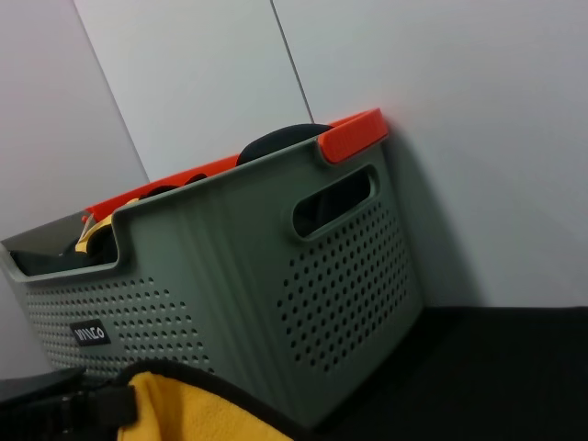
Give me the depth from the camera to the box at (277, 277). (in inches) Close to 15.3 inches.
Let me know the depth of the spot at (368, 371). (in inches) Estimated at 17.9 inches.
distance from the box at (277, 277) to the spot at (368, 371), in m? They're about 0.128 metres apart.
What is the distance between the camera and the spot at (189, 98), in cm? 71.7 centimetres or so.
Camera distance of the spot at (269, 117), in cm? Maybe 62.7 centimetres.
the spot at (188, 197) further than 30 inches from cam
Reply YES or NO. NO.
